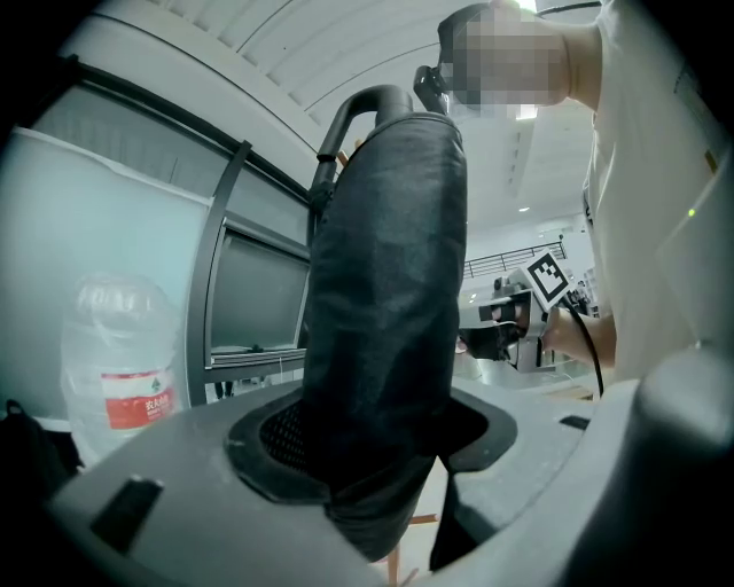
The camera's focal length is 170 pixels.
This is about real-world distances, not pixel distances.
I'd like to know the distance between the point at (298, 172) and the point at (223, 201). Tell me briefly.
Somewhere around 783 millimeters.
What's the depth of the point at (508, 294) in this frame? Tell me briefly.
Roughly 207 millimeters from the viewpoint.
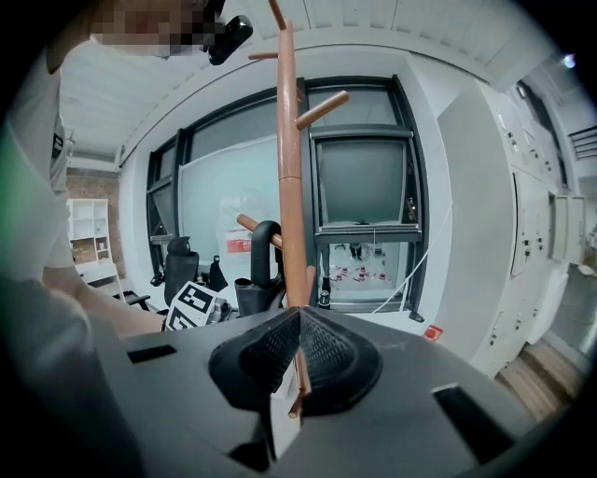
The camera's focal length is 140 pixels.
I'd like to know the distance between the pole at (290, 169) and the point at (196, 171). Tell me briefly.
Somewhere around 1785 millimeters.
What's the depth of the pole at (290, 169) in this frame? Tell me briefly.
Roughly 167 millimeters from the viewpoint.
